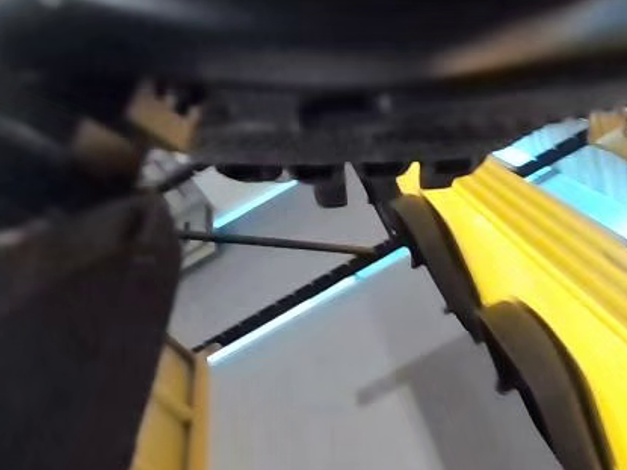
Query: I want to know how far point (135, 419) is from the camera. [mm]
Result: About 61 millimetres.
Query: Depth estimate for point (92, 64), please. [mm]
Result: 49 millimetres or so.
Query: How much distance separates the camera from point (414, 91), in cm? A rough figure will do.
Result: It's 6 centimetres away.
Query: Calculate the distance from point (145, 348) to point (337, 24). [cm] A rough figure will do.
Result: My estimate is 4 centimetres.
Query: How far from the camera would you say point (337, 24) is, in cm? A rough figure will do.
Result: Looks like 5 centimetres.
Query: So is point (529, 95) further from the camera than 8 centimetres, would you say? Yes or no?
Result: No
